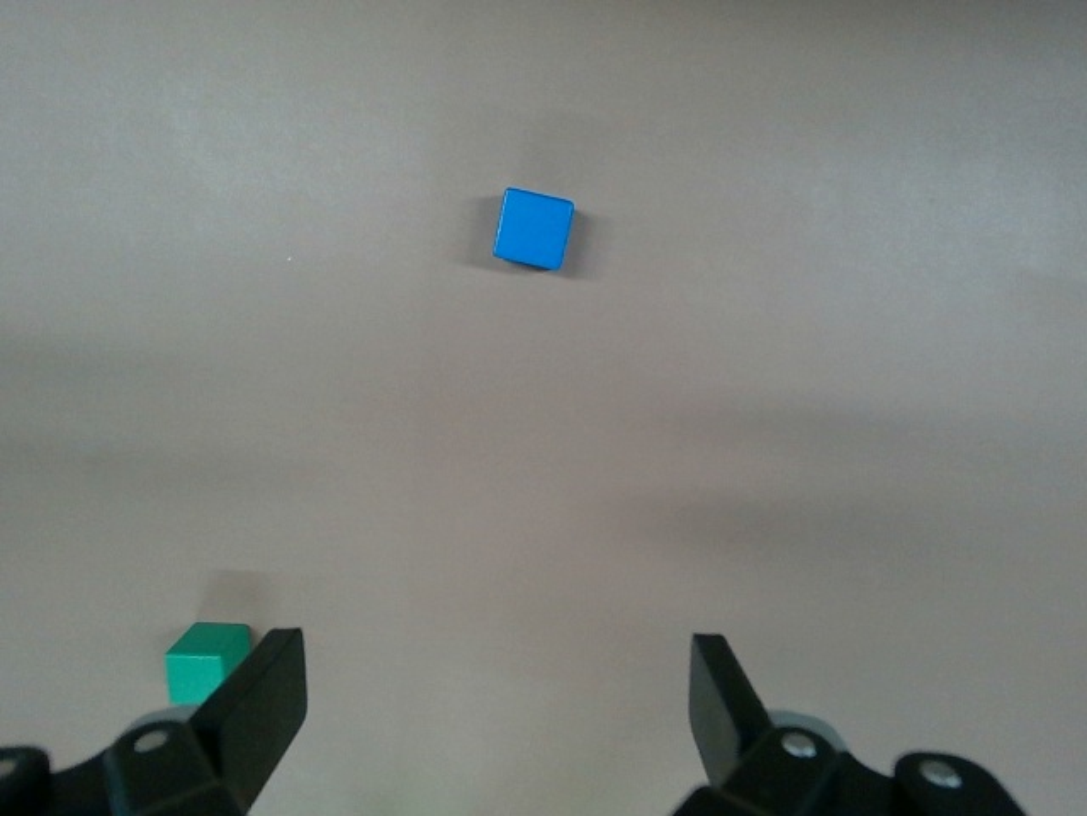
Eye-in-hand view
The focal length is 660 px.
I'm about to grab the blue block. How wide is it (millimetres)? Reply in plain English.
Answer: The blue block has a width of 51 mm.
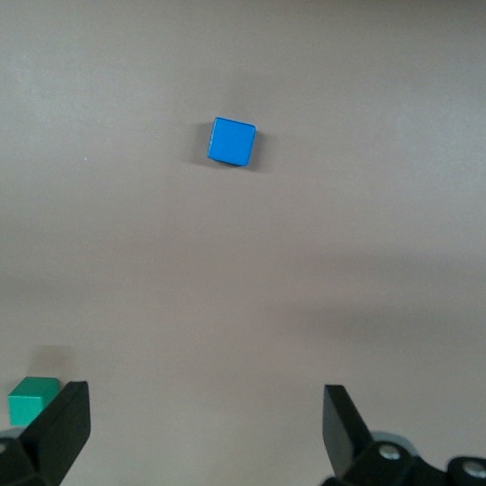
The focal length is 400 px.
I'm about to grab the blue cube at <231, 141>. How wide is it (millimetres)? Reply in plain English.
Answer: The blue cube at <231, 141> has a width of 50 mm.
